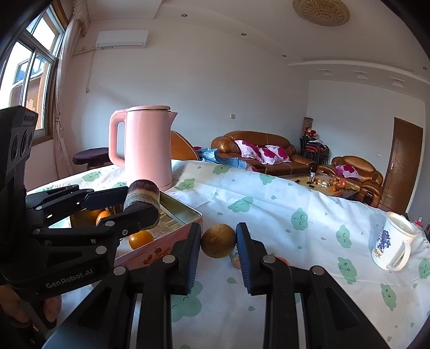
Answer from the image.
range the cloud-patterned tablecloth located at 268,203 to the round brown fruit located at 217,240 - 30.3 cm
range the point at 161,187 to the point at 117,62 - 249.7 cm
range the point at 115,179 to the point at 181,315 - 45.8 cm
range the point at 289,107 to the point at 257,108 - 109.5 cm
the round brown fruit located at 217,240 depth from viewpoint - 11.0 cm
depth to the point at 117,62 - 157.0 cm
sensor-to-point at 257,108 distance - 305.2 cm
